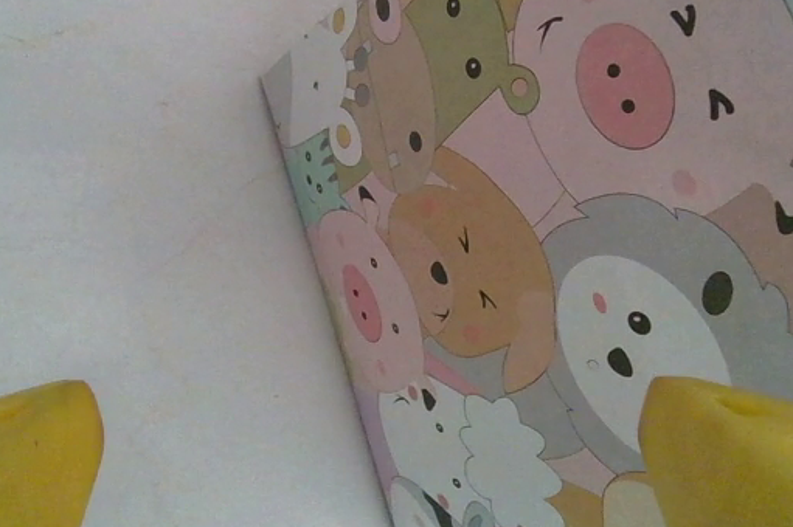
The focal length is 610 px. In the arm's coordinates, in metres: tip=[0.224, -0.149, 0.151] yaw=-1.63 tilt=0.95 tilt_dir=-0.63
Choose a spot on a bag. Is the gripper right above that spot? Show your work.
Bag: at (607, 169)
Spot straight below the gripper: (119, 395)
Error right in the picture ~ 0.061 m
Error up in the picture ~ 0.049 m
Picture right, in the arm's axes = (cos(yaw), sin(yaw)) = (cos(-1.63), sin(-1.63)) = (-0.059, -0.998)
Picture up, in the arm's axes = (-sin(yaw), cos(yaw)) = (0.998, -0.059)
Move = error right * picture right + error up * picture up = 0.061 * (-0.059, -0.998) + 0.049 * (0.998, -0.059) = (0.045, -0.064) m
Target = tip + move = (0.224, -0.149) + (0.045, -0.064) = (0.269, -0.213) m
Length of the move = sqrt(0.045**2 + (-0.064)**2) = 0.078 m
Lined up (within 0.02 m)? 0.078 >= 0.02, so no
